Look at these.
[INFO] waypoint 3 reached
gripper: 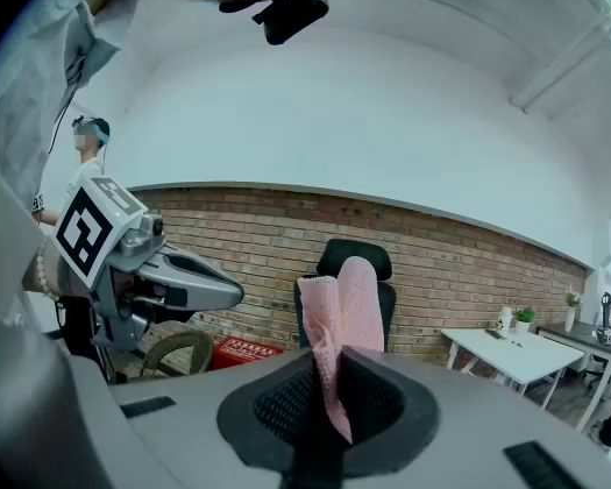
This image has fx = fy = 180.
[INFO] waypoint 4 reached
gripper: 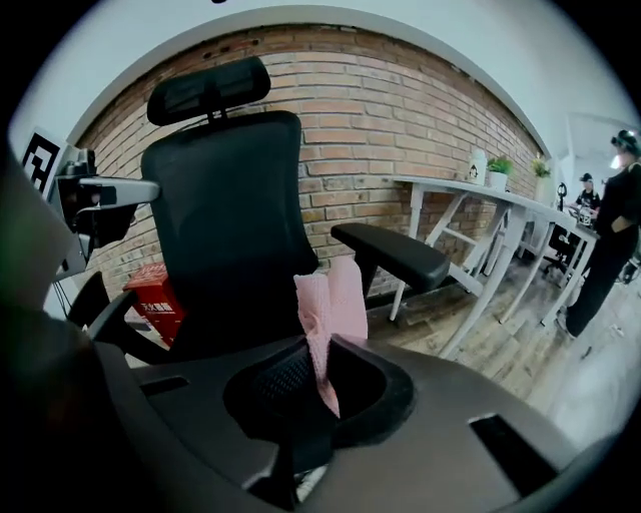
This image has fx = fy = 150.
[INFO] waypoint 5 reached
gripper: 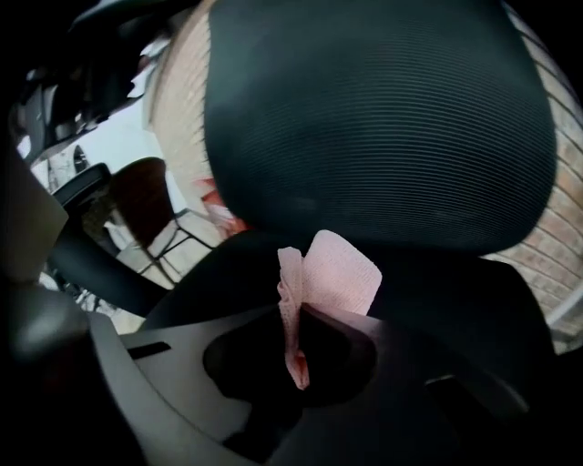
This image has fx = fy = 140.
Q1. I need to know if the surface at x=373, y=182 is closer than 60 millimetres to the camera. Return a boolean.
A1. False

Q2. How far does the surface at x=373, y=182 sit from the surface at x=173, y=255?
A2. Close to 1386 millimetres.

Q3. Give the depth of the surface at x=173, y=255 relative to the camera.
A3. Depth: 928 millimetres.

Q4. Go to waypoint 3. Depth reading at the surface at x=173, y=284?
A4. 129 millimetres or so.

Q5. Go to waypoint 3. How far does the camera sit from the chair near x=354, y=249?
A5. 850 millimetres, roughly.

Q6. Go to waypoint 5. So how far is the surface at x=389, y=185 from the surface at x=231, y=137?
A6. My estimate is 177 millimetres.

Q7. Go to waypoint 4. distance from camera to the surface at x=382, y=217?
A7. It's 705 millimetres away.

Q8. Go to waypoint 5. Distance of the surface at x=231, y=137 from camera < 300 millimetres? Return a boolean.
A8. True

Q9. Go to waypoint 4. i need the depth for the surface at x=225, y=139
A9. About 364 millimetres from the camera.

